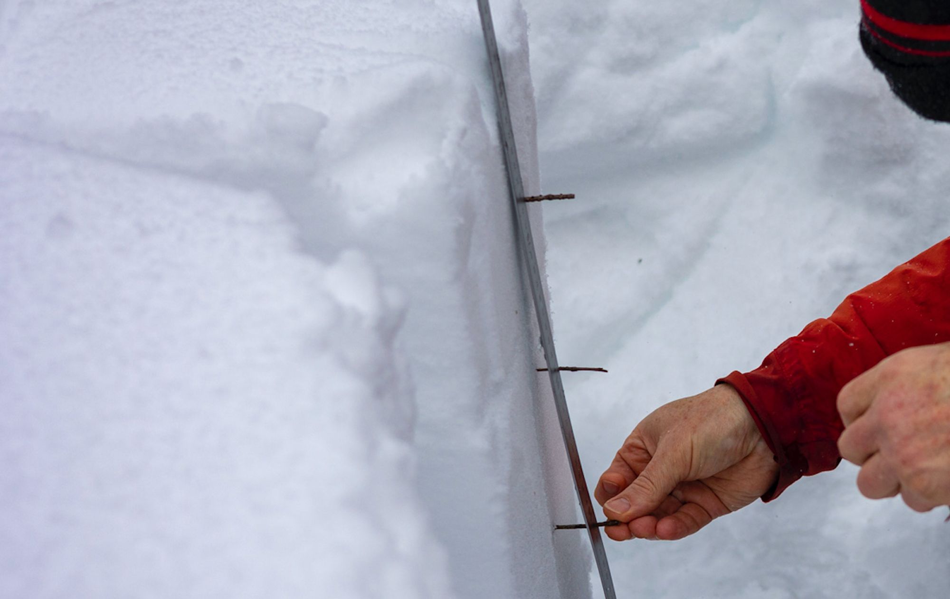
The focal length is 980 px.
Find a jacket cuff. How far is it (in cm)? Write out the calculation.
Location: (789, 416)
Endpoints: (766, 357), (812, 472)
Size in the image = sqrt((812 - 766)^2 + (472 - 357)^2) = 124 px
True size ≈ 9.2 cm
Distance = focal length * true size / size in the image = 980 * 9.2 / 124 = 72.7 cm
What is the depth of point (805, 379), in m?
0.724
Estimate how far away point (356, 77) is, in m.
0.545
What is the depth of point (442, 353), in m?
0.538
